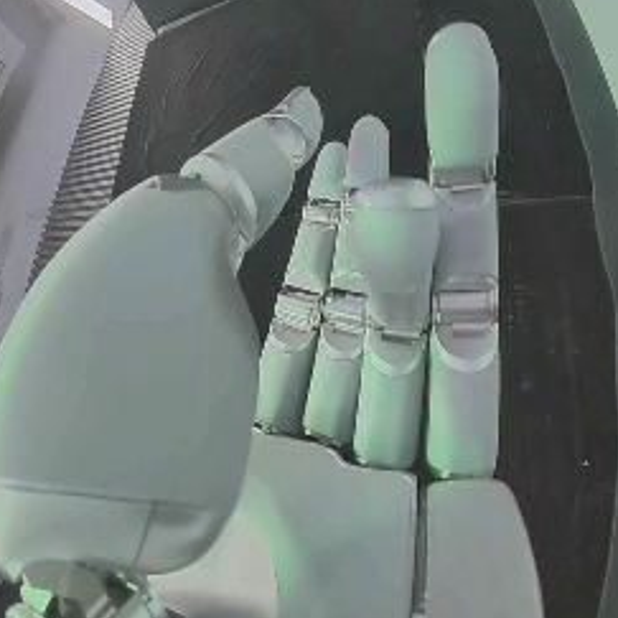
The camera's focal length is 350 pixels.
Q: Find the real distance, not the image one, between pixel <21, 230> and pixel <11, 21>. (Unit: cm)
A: 91.9
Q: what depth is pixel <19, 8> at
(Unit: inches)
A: 40.7
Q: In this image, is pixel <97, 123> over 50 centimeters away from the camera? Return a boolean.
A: True
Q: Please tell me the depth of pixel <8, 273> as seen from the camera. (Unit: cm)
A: 106.0
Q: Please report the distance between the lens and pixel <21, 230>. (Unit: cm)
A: 111.9
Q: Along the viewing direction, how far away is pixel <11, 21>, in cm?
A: 100.4
